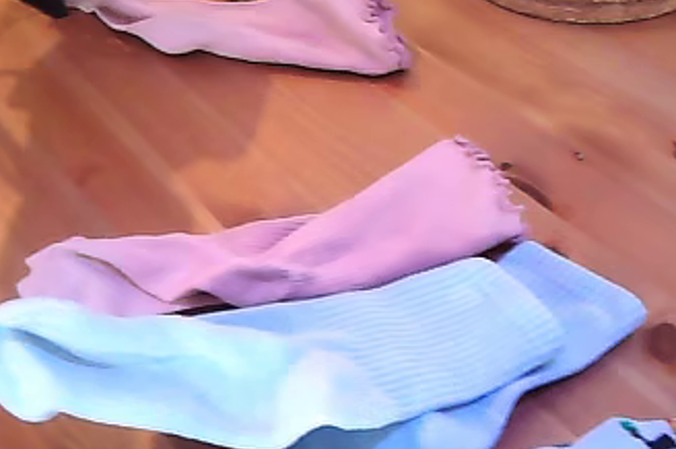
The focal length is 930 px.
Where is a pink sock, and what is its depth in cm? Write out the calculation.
Position in the image: (334, 19)
Endpoints: (100, 18), (393, 14)
Size in pixels = √((393 - 100)² + (18 - 14)²) = 293 px
Actual size ≈ 18.8 cm
Distance from the camera = focal length · actual size / size in pixels = 930 · 18.8 / 293 = 59.7 cm
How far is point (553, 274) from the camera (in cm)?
43.0
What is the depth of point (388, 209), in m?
0.442
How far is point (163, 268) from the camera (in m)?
0.431
